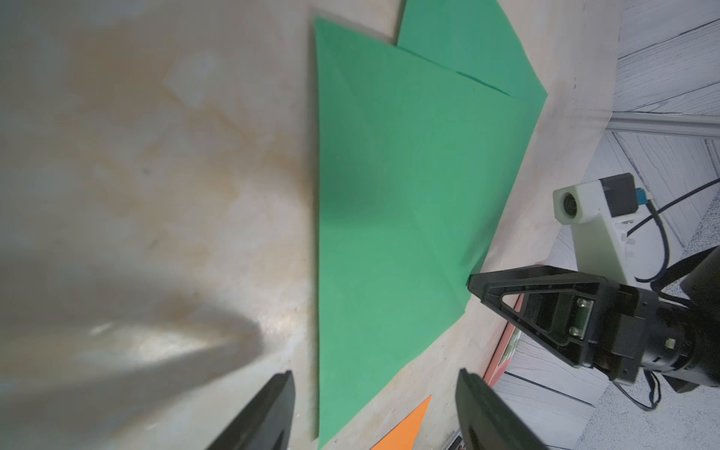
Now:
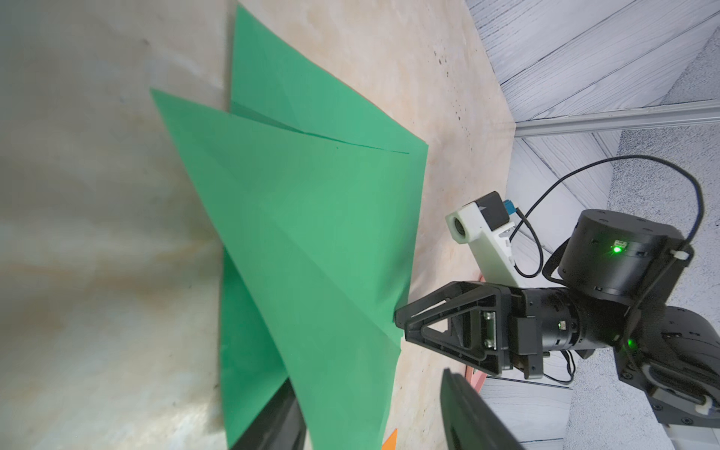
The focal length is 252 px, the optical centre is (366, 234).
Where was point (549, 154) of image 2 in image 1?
[641, 156]
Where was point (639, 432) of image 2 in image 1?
out of view
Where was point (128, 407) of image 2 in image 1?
[265, 299]
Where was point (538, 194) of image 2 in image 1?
hidden
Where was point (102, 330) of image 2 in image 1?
[263, 211]
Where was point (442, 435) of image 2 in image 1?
[456, 413]
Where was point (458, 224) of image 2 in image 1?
[570, 200]
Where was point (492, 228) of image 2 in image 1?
[612, 214]
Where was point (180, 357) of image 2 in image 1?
[310, 265]
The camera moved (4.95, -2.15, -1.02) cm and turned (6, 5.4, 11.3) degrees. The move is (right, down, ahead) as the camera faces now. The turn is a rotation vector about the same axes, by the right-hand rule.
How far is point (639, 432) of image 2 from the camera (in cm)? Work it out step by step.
Same point in image 1: out of view, so can't triangulate
Depth by eye ≈ 54.1 cm
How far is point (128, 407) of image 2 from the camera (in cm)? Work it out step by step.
Same point in image 1: (265, 299)
Lens distortion: small, but non-square pixels can throw off triangulation
Depth by eye ≈ 9.1 cm
